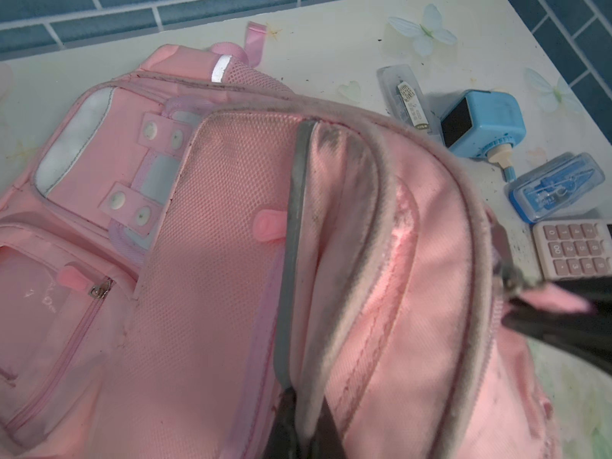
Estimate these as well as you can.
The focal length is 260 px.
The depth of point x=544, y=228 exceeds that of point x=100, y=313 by 13 centimeters.
